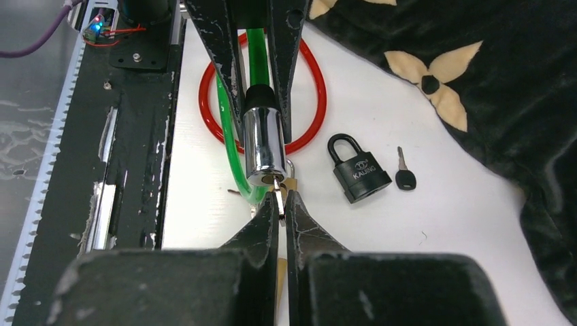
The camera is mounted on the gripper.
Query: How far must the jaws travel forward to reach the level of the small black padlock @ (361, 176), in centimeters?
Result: 12.8 centimeters
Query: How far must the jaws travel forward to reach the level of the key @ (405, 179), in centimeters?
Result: 14.3 centimeters
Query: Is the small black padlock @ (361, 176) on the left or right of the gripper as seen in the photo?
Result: right
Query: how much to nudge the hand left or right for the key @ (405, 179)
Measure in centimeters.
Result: right: 15.6 centimeters
